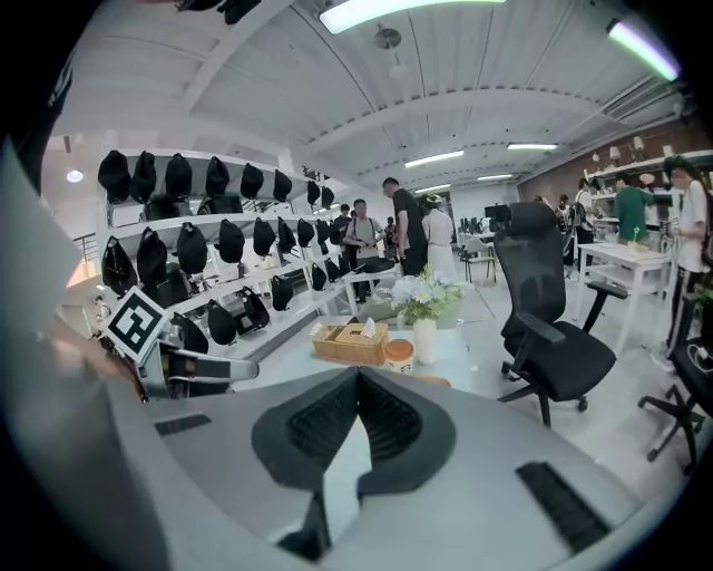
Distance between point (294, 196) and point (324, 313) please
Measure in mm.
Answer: Approx. 1695 millimetres
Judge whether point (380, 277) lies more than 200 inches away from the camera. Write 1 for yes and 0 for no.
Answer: 0
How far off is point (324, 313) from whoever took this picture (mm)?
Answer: Approx. 2481 millimetres
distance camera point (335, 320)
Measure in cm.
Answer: Approx. 225.3 centimetres
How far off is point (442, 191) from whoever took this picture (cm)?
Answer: Approx. 497.7 centimetres
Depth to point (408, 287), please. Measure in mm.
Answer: Approx. 413 millimetres
